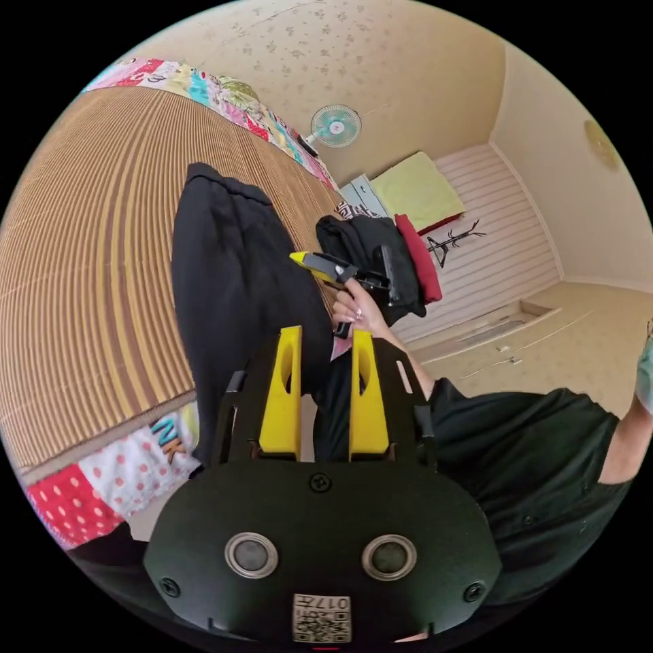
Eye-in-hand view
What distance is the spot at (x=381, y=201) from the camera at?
188.6 centimetres
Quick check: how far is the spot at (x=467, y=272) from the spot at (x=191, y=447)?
291.7 centimetres
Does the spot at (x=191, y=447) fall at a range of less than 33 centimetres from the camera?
yes
